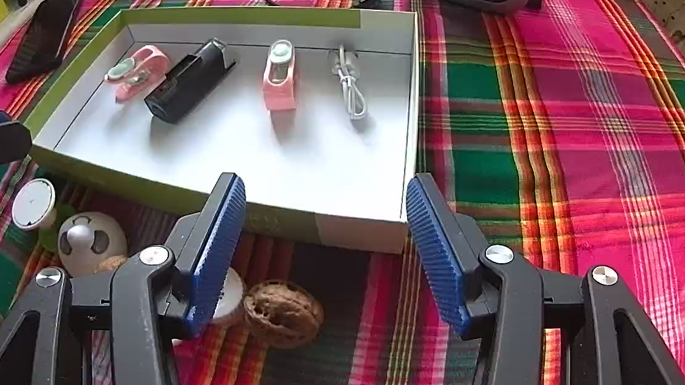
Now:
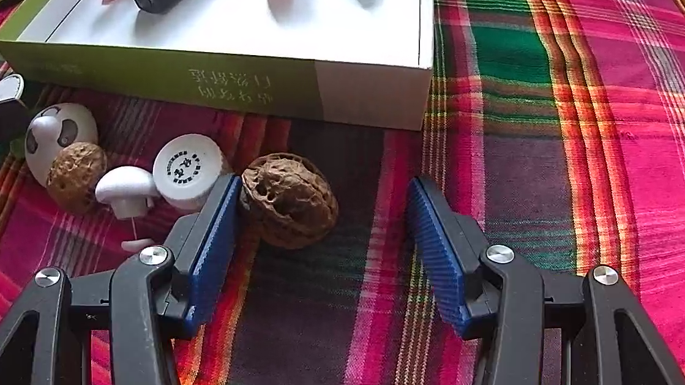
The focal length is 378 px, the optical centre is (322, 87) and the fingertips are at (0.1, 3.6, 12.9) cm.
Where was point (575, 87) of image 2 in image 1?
[541, 205]
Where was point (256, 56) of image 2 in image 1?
[266, 205]
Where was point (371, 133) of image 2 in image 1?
[359, 256]
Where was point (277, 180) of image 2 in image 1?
[268, 301]
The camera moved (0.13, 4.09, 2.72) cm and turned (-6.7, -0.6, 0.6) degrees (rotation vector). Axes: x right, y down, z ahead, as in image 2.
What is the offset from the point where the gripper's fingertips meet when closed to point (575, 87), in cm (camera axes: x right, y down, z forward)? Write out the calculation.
Match in image 1: (541, 205)
Lens distortion: too large to triangulate
Depth by eye ~ 14.5 cm
Right of the camera ~ 11.6 cm
Down from the camera ~ 0.0 cm
From the fingertips = (right, down, depth) - fingertips = (11.6, 0.0, 14.5) - (0.1, 3.6, 12.9) = (11.5, -3.6, 1.6) cm
Is that point where the fingertips would close? no
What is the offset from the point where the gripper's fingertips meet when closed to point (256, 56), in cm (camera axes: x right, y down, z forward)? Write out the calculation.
Match in image 1: (266, 205)
Lens distortion: small
Corrected for the turn = (266, 205) rotated by (6.7, 0.6, -0.6) degrees = (273, 158)
Shift in y = 158 - 56 = 102 px
Pixels from centre = 158 - 87 = 71 px
Depth = (focal length * move down - pixels from centre * move ahead) / shift = (378 * 4.09 - 71 * 2.72) / 102 = (1546.02 - 193.12) / 102 = 1352.9 / 102 = 13.3 cm
Right of the camera = (x - centre x) * depth / focal length = (256 - 322) * 13.3 / 378 = -2.3 cm
Down from the camera = (y - centre y) * depth / focal length = (56 - 87) * 13.3 / 378 = -1.1 cm
From the fingertips = (right, down, depth) - fingertips = (-2.3, -1.1, 13.3) - (0.1, 3.6, 12.9) = (-2.4, -4.7, 0.4) cm
Is that point where the fingertips would close? no
